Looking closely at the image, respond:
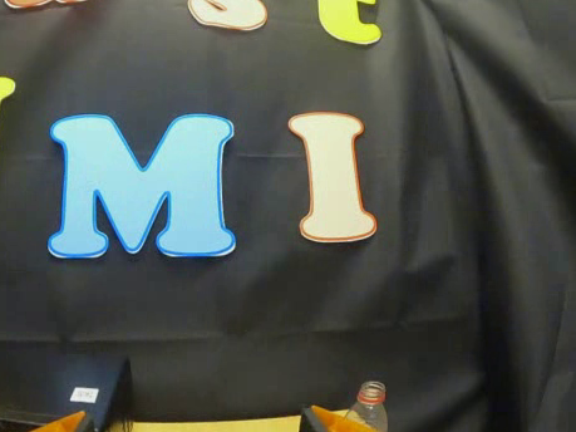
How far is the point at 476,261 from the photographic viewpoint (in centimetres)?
86.6

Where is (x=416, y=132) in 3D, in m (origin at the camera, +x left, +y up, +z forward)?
(-0.304, 0.219, 0.889)

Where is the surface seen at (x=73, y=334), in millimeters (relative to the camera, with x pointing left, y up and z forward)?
(364, -233, 593)

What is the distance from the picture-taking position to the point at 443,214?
2.828ft

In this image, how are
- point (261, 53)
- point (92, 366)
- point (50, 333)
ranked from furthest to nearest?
point (261, 53)
point (50, 333)
point (92, 366)

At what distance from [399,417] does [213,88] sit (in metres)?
0.851

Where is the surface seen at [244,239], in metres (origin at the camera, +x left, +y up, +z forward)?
(0.078, -0.047, 0.712)

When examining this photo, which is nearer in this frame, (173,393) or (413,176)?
(173,393)

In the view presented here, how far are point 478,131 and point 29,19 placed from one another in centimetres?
105.6

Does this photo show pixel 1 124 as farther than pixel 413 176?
No

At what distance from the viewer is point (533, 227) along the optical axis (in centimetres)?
77.5

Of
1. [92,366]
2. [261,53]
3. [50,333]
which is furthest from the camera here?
[261,53]

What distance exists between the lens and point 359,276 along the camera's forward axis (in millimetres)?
769

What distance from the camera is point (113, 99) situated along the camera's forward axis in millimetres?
680

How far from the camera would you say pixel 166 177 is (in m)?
0.686

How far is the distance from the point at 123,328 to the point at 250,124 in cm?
48.7

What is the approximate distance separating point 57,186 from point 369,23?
866 millimetres

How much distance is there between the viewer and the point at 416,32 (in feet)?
3.194

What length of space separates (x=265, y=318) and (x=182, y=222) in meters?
0.243

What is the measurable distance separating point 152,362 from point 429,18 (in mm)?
1216

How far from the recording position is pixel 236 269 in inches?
27.47

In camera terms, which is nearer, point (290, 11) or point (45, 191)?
point (45, 191)

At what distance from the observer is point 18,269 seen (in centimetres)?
58.0
